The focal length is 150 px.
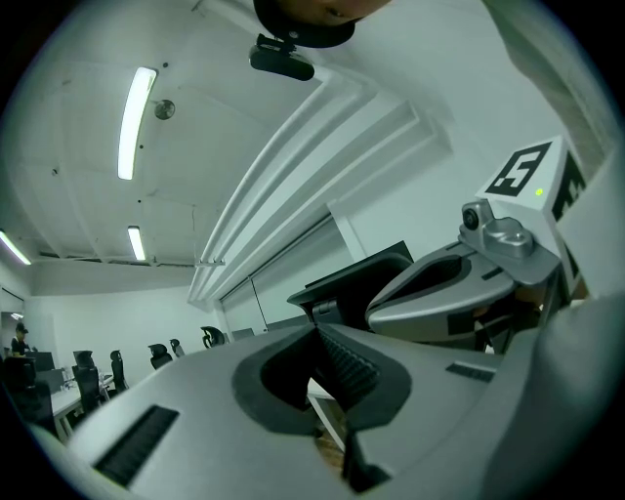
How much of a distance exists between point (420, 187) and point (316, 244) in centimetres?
101.9

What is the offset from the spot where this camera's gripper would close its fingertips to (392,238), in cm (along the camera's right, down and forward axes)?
(53.8, -12.4, 83.7)

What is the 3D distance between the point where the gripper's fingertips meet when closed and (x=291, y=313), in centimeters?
179.9

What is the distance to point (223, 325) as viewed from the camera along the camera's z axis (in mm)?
2890

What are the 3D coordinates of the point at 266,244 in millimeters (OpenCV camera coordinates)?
(-535, -49, 1630)

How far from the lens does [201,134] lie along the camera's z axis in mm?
1259

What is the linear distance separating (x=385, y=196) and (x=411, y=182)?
8.25 inches

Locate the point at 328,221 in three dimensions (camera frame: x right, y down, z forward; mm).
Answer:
(147, -265, 1385)

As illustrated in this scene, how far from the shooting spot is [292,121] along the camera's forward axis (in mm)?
645

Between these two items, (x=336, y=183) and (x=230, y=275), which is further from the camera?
(x=230, y=275)

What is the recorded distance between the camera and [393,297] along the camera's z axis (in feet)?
0.39

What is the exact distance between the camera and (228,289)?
8.829 ft

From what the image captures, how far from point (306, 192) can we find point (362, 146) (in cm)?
58.1

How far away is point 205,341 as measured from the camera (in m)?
0.83

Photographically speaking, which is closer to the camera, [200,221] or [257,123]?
[257,123]

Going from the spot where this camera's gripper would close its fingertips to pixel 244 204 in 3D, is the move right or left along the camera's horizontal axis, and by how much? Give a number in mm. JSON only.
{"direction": "left", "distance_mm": 938}

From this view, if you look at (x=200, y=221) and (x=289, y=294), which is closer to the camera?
(x=289, y=294)

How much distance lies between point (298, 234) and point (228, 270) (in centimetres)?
136.5

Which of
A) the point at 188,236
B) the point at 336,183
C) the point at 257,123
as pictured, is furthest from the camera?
the point at 188,236

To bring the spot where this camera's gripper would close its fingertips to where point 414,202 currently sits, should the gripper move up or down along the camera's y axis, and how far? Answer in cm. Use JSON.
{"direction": "up", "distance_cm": 36.2}

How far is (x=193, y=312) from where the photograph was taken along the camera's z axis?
10.014ft

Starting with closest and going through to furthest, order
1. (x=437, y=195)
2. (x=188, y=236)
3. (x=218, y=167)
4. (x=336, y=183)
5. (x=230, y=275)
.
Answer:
(x=437, y=195)
(x=336, y=183)
(x=218, y=167)
(x=230, y=275)
(x=188, y=236)

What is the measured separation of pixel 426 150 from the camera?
0.75m

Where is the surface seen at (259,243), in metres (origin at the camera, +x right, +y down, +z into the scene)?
(-0.652, -0.064, 1.723)

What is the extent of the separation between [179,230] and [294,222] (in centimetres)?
281.3

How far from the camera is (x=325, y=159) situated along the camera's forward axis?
1.01 m

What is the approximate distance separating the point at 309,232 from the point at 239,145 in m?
1.53
